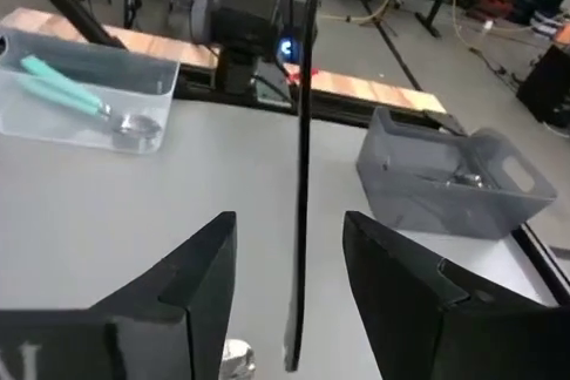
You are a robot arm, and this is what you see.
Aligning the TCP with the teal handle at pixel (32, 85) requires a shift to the left.
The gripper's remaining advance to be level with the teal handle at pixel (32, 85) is 28.8 cm.
